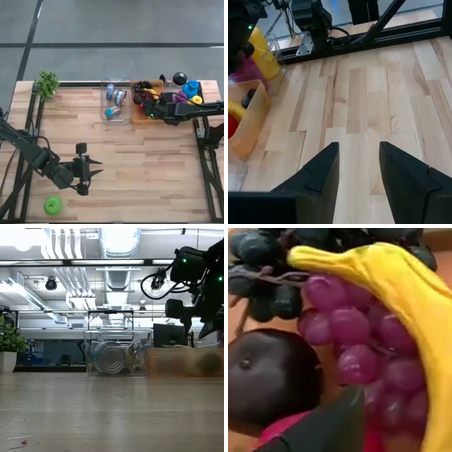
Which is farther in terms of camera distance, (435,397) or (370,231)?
(370,231)

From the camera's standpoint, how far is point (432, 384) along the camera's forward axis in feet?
0.472

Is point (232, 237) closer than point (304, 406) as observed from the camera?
No

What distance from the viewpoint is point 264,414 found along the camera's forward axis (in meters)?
0.191

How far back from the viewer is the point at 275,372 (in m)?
0.193

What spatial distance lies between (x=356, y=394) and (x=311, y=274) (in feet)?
0.380

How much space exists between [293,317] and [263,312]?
19 mm

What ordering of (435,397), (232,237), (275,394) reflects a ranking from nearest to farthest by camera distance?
(435,397), (275,394), (232,237)

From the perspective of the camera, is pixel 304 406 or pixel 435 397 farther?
pixel 304 406

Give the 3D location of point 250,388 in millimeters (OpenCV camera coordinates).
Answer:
(-40, 22, 194)

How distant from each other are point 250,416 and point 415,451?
7.9cm

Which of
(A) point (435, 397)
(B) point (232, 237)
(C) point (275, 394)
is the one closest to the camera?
(A) point (435, 397)

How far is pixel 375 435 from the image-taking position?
6.36 inches

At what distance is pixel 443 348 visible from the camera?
0.143m

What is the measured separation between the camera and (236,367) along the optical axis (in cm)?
20.2

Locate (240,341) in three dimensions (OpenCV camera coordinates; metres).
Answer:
(-0.048, 0.001, 0.209)

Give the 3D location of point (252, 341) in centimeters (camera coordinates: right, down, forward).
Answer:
(-4.2, 0.1, 20.6)

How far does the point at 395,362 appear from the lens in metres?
0.187

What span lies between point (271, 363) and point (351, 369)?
0.039 metres

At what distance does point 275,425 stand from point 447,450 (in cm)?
7.4

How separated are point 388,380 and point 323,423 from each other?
0.107 m

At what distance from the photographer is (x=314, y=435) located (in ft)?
0.249

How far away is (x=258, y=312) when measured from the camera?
0.758 feet
